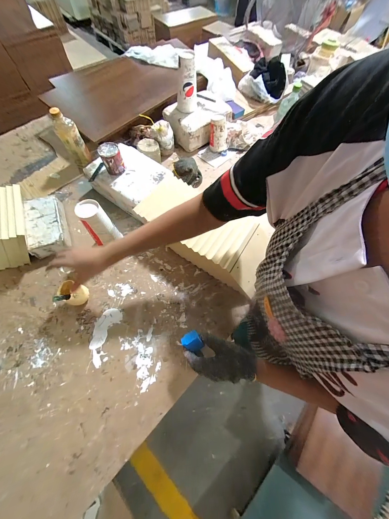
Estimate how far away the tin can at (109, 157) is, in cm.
61.3
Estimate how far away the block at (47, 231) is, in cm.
61.8
